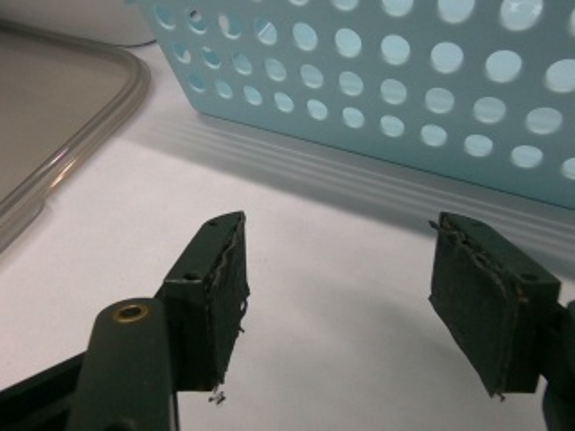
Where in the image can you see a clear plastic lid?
(26, 126)

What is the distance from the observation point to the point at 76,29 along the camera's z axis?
0.816 feet

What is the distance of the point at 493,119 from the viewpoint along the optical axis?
0.116m

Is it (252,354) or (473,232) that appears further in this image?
(252,354)

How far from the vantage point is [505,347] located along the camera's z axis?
6.8 centimetres

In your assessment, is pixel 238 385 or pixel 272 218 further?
pixel 272 218

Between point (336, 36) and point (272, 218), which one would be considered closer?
point (336, 36)

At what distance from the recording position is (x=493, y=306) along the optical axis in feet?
0.234

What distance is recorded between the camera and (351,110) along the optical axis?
0.465 feet

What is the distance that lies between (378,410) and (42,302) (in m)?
0.125

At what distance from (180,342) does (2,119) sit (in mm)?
216

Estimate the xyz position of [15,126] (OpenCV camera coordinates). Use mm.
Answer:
(-146, -48, 214)

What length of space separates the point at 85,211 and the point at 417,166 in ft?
0.460

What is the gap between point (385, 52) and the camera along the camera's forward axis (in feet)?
0.380

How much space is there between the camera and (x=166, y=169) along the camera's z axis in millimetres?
178

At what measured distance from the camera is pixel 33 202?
0.179 metres

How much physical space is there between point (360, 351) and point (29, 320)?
11.8 centimetres

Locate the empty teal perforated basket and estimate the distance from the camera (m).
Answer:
(482,99), 0.112 m

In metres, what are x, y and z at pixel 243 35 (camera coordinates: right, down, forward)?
(-0.015, -0.063, 0.137)
